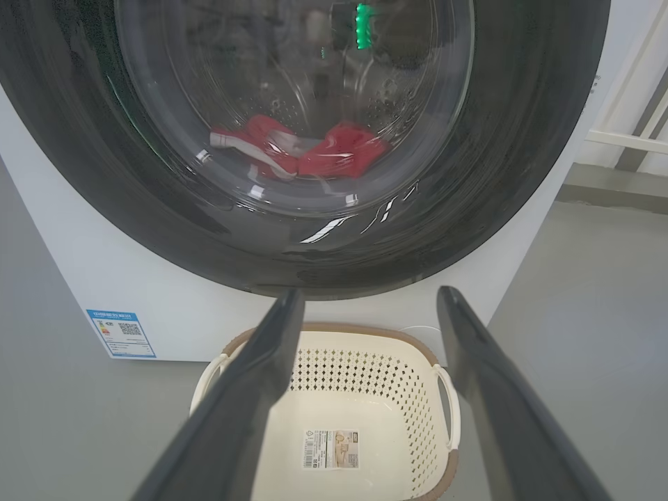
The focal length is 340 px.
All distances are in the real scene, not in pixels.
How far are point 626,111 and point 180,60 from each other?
146.7 cm

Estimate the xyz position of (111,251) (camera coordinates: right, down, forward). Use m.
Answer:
(-0.263, 0.001, 0.426)

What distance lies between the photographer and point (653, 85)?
103.5 cm

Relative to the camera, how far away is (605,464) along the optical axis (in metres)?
0.470

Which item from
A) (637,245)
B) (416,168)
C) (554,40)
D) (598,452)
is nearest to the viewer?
(554,40)

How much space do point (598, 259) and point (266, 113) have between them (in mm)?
966

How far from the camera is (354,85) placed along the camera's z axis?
0.370 metres

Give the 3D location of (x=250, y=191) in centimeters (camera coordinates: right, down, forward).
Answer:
(-9.4, -6.7, 39.6)

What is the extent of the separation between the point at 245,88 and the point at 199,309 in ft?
0.975

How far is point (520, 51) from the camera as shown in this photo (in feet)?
0.817

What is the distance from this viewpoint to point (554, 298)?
2.463 feet

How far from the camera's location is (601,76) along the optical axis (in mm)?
285

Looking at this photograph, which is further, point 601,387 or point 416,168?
point 601,387

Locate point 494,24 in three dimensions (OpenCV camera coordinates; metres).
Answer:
(0.124, -0.176, 0.245)

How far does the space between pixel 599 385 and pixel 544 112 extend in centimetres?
57.3

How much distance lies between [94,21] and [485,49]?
0.315m

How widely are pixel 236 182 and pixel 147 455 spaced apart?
38.9cm

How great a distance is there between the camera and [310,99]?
0.387 metres

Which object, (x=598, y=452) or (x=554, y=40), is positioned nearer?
(x=554, y=40)

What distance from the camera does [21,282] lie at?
70.8 cm

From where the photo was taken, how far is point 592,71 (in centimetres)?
24.1

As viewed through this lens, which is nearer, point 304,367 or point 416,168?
point 416,168

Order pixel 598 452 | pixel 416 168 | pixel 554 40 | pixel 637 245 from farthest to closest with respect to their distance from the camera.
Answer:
pixel 637 245
pixel 598 452
pixel 416 168
pixel 554 40
